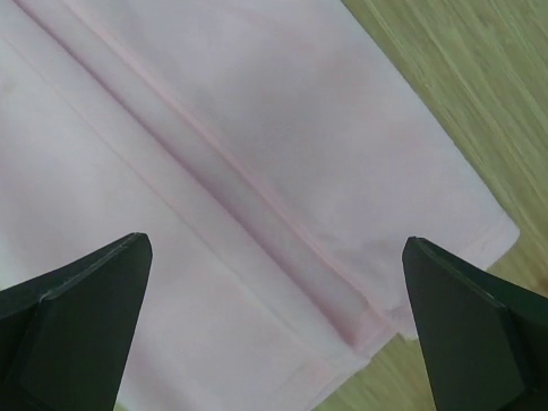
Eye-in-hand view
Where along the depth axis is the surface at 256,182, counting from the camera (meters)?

0.248

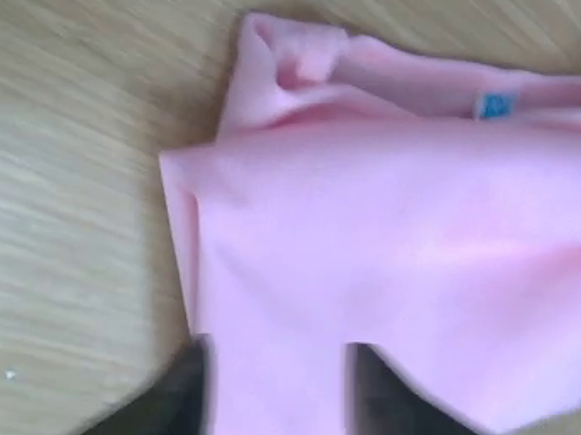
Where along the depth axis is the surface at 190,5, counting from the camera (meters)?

0.234

